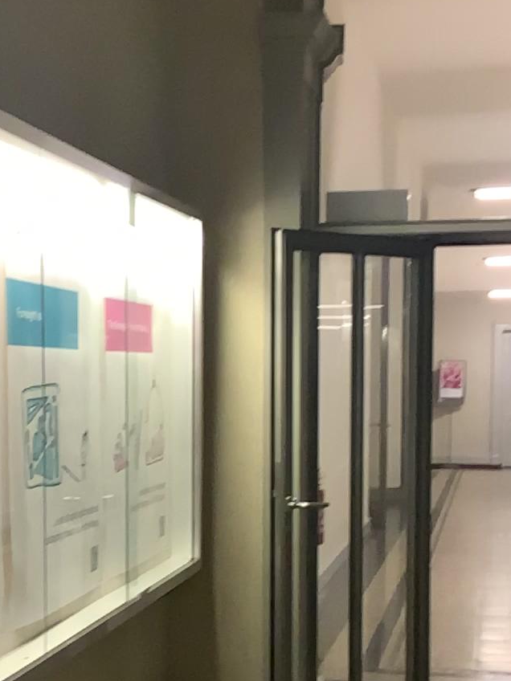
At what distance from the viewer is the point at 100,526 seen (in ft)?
13.8

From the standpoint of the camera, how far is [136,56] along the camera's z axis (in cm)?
466

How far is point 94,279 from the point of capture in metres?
4.11

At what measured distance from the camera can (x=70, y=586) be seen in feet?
12.9

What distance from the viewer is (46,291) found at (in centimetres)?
372

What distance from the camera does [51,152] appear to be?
358cm
